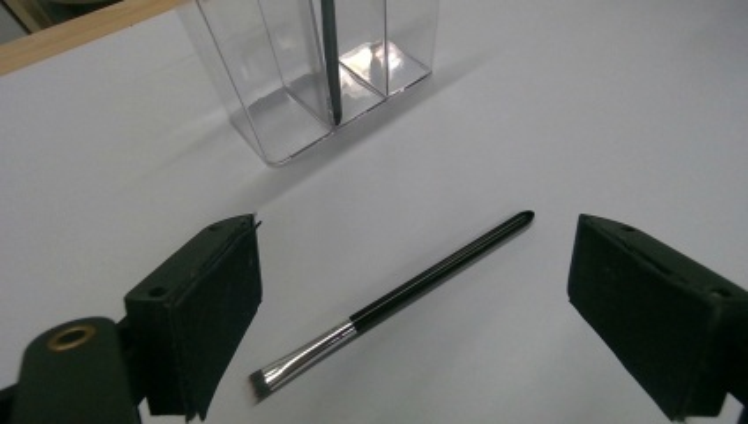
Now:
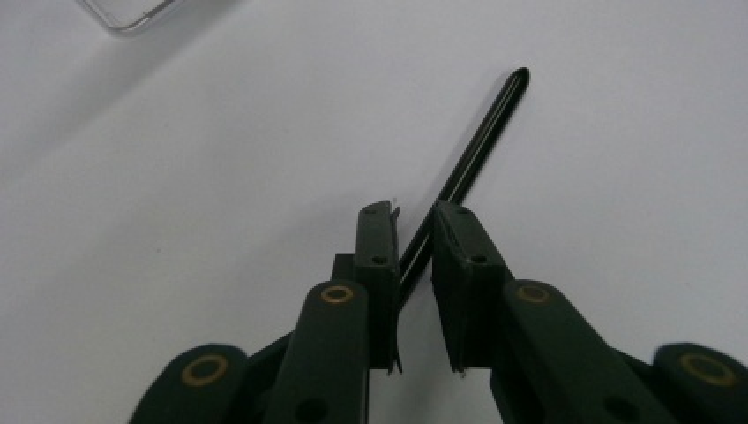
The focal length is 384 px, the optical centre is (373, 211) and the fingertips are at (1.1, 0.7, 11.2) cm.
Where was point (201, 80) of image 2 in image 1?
[319, 195]
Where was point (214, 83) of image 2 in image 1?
[326, 198]
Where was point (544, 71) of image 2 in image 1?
[547, 214]
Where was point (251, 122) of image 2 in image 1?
[346, 223]
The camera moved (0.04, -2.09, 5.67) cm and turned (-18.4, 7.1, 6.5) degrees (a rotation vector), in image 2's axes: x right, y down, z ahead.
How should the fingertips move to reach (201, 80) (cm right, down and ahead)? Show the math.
Match in image 1: (319, 195)
Lens distortion: small
With the camera's turn undone = (319, 195) rotated by (18.4, -7.1, -6.5) degrees = (255, 73)
Parallax in x = 255 - 201 = 54 px
Pixels from centre = 255 - 373 = -118 px
Depth = (focal length · move right - pixels from centre · move ahead) / parallax = (384 · 0.04 - (-118) · 5.67) / 54 = (15.36 - (-669.06)) / 54 = 684.42 / 54 = 12.7 cm
Right of the camera = (x - centre x) · depth / focal length = (201 - 373) · 12.7 / 384 = -5.7 cm
Down from the camera = (y - centre y) · depth / focal length = (80 - 211) · 12.7 / 384 = -4.3 cm
Offset = (right, down, depth) - fingertips = (-5.7, -4.3, 12.7) - (1.1, 0.7, 11.2) = (-6.8, -5.0, 1.5) cm
Between the fingers? no
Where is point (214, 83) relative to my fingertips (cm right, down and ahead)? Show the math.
Match in image 1: (326, 198)
Lens distortion: small
With the camera's turn undone = (326, 198) rotated by (18.4, -7.1, -6.5) degrees = (263, 76)
Parallax in x = 263 - 214 = 49 px
Pixels from centre = 263 - 373 = -110 px
Depth = (focal length · move right - pixels from centre · move ahead) / parallax = (384 · 0.04 - (-110) · 5.67) / 49 = (15.36 - (-623.7)) / 49 = 639.06 / 49 = 13.0 cm
Right of the camera = (x - centre x) · depth / focal length = (214 - 373) · 13.0 / 384 = -5.4 cm
Down from the camera = (y - centre y) · depth / focal length = (83 - 211) · 13.0 / 384 = -4.3 cm
Offset = (right, down, depth) - fingertips = (-5.4, -4.3, 13.0) - (1.1, 0.7, 11.2) = (-6.5, -5.0, 1.8) cm
Between the fingers? no
